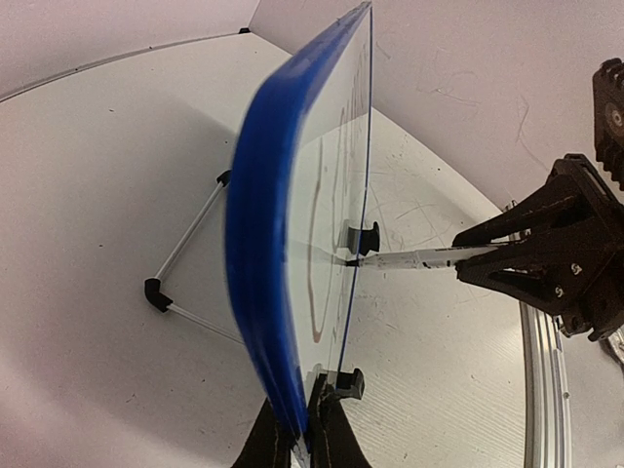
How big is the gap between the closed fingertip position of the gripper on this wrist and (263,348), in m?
0.062

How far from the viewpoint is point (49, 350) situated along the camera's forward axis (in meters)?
0.158

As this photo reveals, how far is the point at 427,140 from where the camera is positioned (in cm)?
67.0

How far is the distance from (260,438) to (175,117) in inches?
14.54

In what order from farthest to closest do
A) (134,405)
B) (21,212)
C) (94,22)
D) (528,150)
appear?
(528,150) → (94,22) → (21,212) → (134,405)

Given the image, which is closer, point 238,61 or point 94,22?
point 94,22

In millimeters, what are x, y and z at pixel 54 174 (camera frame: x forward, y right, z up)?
(234, -220, 48)

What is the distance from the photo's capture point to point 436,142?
66.3cm

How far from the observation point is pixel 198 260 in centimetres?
25.5

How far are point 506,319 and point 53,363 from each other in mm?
509

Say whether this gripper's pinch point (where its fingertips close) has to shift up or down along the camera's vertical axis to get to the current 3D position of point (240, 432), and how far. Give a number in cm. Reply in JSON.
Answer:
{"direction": "down", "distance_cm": 8.0}

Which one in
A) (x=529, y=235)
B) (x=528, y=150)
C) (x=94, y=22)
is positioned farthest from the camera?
(x=528, y=150)

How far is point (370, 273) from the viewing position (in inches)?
13.15

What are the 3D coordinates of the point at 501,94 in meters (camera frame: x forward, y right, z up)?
(0.551, 0.399, 0.269)

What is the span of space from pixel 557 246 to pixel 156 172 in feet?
1.031

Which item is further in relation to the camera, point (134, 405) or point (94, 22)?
point (94, 22)

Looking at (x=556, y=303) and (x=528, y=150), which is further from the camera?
(x=528, y=150)

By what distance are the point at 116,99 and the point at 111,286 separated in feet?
0.795

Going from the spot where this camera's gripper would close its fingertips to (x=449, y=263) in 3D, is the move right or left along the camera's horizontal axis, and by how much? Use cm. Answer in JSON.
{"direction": "right", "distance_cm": 7.3}

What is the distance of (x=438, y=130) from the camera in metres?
0.648

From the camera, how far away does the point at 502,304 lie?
417 mm

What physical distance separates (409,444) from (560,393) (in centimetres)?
30.2

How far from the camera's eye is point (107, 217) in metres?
0.237

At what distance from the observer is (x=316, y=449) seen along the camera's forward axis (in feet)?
0.209

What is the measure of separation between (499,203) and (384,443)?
2.073 ft

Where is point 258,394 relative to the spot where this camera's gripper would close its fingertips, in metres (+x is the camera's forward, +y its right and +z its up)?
(0.114, -0.031, -0.063)

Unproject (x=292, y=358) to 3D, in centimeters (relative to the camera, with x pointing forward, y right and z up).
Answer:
(4.8, -0.2, -2.0)
